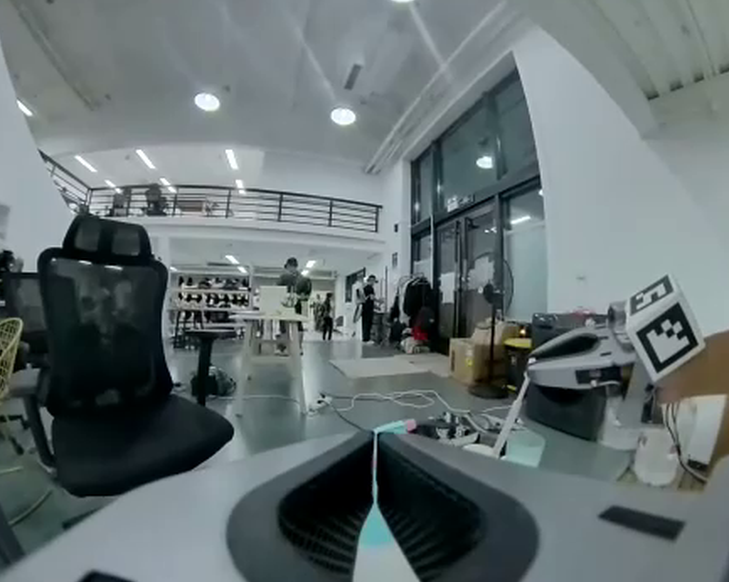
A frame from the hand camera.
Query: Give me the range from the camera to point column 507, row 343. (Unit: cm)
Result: 246.0 cm
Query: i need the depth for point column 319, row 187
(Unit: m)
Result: 6.364 m
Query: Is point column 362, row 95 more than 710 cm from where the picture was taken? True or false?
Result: false
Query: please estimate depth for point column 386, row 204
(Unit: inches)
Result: 256.4 in
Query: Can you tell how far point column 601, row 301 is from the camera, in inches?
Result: 70.8 in
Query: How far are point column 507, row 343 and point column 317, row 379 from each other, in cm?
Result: 213.6 cm
